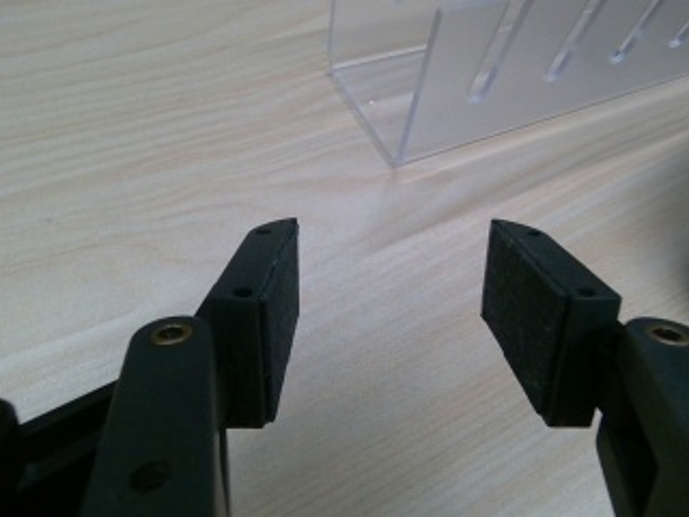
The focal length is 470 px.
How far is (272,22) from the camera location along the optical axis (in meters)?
0.236

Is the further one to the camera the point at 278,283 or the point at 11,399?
the point at 11,399

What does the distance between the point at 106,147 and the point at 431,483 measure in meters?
0.167

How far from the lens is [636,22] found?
18.1 centimetres

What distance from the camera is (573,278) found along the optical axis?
0.078m

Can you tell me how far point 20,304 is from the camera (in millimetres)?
148

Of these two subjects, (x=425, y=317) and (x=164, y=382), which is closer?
(x=164, y=382)

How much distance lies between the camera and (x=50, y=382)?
13.7 cm

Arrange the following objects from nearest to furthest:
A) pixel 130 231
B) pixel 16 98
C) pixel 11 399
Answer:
pixel 11 399, pixel 130 231, pixel 16 98

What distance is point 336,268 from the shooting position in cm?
16.6

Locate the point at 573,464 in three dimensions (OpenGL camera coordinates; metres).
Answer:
(0.069, -0.062, -0.138)

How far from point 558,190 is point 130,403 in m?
0.188

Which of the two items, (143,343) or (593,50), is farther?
(593,50)

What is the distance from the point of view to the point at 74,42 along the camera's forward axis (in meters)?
0.213

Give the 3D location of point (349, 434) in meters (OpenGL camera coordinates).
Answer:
(0.002, -0.052, -0.137)

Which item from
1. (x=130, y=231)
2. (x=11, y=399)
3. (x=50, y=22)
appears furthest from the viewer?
(x=50, y=22)

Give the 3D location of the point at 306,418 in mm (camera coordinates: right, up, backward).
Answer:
(-11, -47, -139)

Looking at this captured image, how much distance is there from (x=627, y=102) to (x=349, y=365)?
20.3 cm

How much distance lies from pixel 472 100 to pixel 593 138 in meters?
0.081

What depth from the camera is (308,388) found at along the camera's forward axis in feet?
0.470

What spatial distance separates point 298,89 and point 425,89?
0.076 m

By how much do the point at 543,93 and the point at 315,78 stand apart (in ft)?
0.334

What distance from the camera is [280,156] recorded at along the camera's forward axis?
7.51 inches
